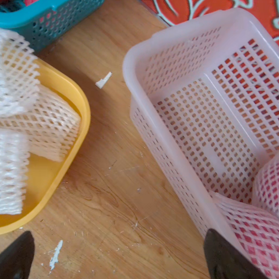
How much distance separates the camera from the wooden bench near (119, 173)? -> 0.263 meters
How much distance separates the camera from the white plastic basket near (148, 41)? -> 0.208 meters
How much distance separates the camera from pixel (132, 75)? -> 0.188 meters
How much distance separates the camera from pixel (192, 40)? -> 0.262 meters
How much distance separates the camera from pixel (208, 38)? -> 0.291 meters
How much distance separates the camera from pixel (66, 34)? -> 0.291 meters
